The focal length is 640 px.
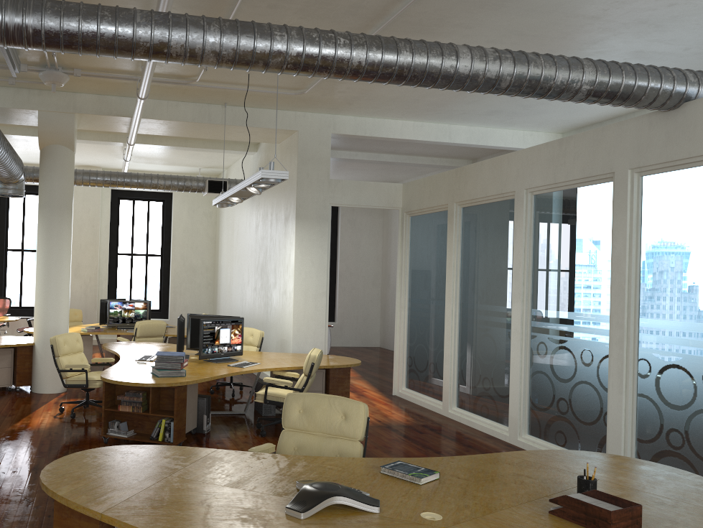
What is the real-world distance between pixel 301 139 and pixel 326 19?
3.63 metres

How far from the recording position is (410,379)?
10.3 metres

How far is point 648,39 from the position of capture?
24.2 feet

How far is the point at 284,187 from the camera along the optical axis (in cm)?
1058

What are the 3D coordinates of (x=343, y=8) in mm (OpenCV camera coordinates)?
(-86, -2447, 6231)

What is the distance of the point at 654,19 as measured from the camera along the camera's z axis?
6.84 metres

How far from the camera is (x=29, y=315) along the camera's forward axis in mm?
14692

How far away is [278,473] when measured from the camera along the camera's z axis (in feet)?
11.7

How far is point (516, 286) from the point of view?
311 inches

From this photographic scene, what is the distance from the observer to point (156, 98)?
907cm

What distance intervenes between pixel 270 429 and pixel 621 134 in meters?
4.82

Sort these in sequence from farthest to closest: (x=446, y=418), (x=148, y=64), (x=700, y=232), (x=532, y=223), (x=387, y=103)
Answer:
(x=387, y=103) > (x=446, y=418) > (x=532, y=223) > (x=148, y=64) > (x=700, y=232)

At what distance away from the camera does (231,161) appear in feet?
46.7

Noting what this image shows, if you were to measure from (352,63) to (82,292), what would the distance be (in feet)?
39.9

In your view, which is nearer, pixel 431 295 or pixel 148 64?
pixel 148 64

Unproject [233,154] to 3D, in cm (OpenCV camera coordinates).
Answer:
(-252, -235, 1348)

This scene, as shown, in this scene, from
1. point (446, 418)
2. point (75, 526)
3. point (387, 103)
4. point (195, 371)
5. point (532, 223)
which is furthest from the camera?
point (387, 103)

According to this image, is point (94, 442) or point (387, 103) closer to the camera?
point (94, 442)

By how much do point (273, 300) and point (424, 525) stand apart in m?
8.12

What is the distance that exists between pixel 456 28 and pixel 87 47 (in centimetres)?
402

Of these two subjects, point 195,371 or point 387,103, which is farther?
point 387,103

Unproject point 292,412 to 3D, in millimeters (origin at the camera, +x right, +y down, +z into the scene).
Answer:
(-422, 1069, 4581)

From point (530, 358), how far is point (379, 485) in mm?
4611
